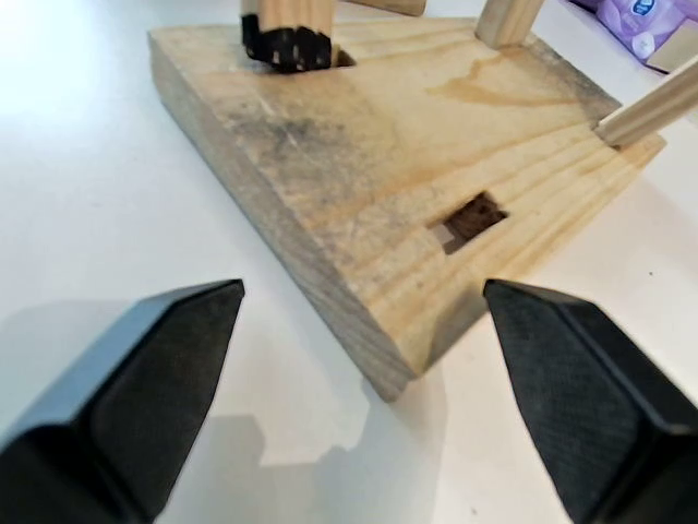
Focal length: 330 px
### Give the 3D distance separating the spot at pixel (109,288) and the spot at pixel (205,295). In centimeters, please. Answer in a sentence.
The Euclidean distance from the spot at pixel (109,288) to the spot at pixel (205,295) measures 3.2 cm.

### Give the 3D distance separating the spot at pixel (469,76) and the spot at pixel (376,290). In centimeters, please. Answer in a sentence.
The Euclidean distance from the spot at pixel (469,76) to the spot at pixel (376,290) measures 14.3 cm.

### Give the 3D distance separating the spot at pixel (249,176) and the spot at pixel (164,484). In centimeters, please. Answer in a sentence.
The Euclidean distance from the spot at pixel (249,176) to the spot at pixel (164,484) measures 8.0 cm.

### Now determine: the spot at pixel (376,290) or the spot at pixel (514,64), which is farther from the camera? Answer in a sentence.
Of the spot at pixel (376,290) and the spot at pixel (514,64), the one with the larger depth is the spot at pixel (514,64).

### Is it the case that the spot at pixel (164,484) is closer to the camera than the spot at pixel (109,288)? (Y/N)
Y

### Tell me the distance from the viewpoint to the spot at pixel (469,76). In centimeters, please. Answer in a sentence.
The range from the camera to the spot at pixel (469,76) is 16.9 cm.

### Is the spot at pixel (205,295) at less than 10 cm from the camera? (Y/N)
Y

